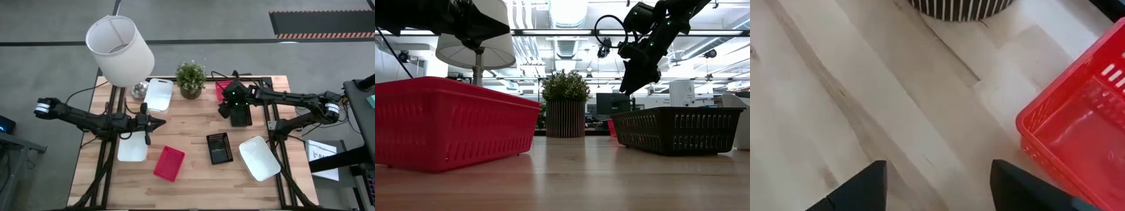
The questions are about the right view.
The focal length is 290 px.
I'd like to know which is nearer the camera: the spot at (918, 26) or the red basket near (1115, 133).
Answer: red basket near (1115, 133)
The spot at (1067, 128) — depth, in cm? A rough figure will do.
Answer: 24
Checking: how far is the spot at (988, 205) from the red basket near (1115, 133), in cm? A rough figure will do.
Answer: 12
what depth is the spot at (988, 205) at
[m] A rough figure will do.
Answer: 0.22
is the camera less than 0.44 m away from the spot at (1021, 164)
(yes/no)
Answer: Yes
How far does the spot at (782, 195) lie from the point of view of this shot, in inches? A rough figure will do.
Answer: 9
